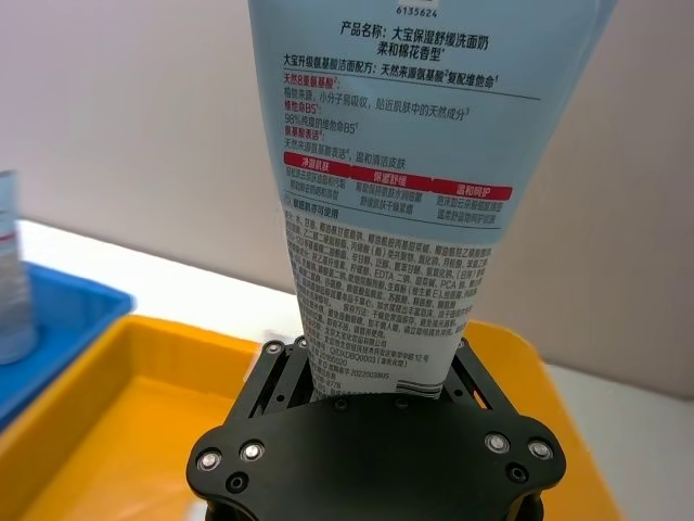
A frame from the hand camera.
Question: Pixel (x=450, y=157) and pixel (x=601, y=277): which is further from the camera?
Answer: Pixel (x=601, y=277)

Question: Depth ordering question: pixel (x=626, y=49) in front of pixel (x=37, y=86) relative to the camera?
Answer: Yes

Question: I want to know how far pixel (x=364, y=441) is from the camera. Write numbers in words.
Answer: One hundred nine millimetres

